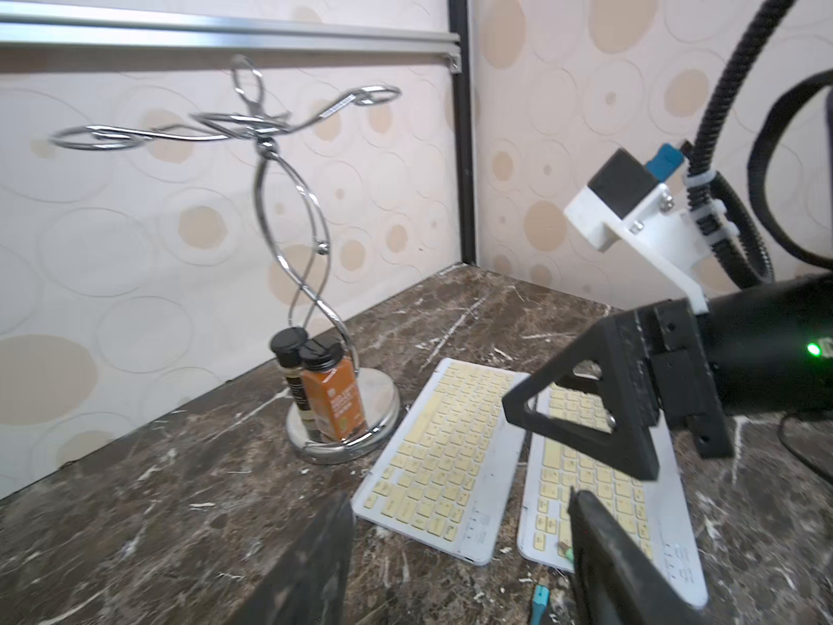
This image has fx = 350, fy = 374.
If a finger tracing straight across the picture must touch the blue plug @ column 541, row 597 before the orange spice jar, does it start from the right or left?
Right.
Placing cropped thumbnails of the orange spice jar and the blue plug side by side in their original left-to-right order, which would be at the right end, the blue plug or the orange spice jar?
The blue plug.
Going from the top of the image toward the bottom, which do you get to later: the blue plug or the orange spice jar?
The blue plug.
